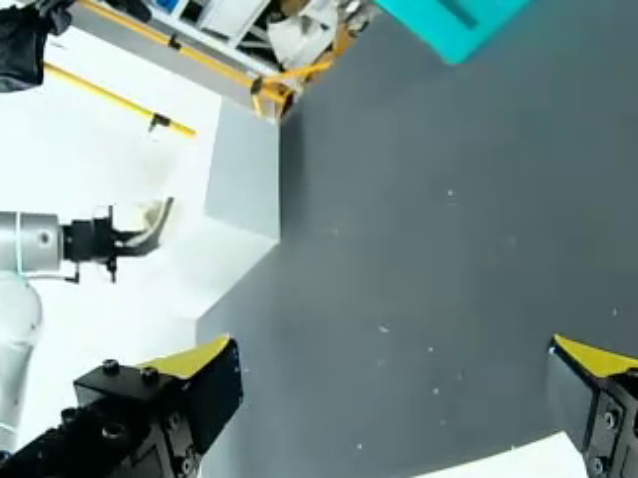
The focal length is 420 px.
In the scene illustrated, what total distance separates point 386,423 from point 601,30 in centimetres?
45.3

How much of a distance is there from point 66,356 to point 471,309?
1.645m

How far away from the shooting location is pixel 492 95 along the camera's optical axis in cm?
39.7

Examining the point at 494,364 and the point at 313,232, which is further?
the point at 313,232

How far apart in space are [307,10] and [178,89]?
0.895m

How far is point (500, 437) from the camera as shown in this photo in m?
0.293

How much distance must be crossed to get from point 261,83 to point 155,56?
70.1cm

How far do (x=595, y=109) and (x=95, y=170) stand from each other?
203.2 centimetres

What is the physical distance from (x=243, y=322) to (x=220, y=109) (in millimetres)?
394

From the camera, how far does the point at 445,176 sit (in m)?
0.427

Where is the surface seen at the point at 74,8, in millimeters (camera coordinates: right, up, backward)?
(-1486, 1234, -1832)

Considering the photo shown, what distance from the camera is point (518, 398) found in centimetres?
29.1

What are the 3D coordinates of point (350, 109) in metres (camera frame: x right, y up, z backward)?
(0.046, 0.203, -0.634)

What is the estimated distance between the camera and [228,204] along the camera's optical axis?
665mm

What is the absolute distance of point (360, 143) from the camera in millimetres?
582

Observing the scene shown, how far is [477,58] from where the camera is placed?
43.2 cm

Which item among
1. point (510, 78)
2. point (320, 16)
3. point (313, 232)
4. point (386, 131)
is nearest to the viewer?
point (510, 78)

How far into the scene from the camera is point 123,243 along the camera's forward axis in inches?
27.34

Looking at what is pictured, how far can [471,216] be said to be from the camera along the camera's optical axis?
1.258 ft

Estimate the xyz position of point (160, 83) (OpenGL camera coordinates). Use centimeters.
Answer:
(-95.7, 86.8, -221.0)

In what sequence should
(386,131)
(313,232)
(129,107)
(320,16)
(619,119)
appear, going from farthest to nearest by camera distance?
1. (320,16)
2. (129,107)
3. (313,232)
4. (386,131)
5. (619,119)

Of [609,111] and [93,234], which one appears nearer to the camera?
[609,111]
